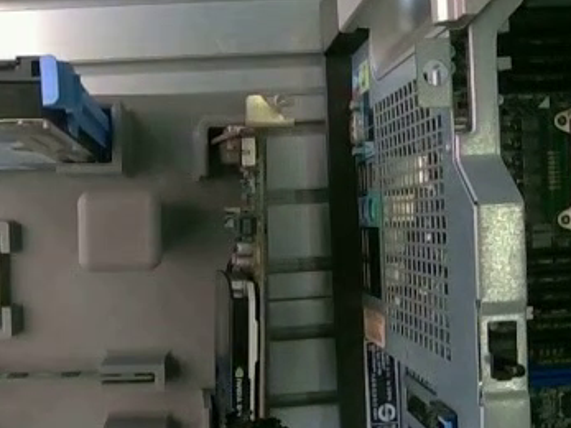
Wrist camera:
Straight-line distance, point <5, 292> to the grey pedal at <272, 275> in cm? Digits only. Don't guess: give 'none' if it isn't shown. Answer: none
Depth estimate for point <338, 129>, please. I need it in cm. Digits only. Answer: 36.7
Locate any holder and estimate the distance from the camera (cm). Don't guess: give 'none' if it isn't shown. Answer: <55, 320>, 35.6 centimetres
How far away from the viewer does point <153, 297> sit in cm? Digits only. Answer: 36.5
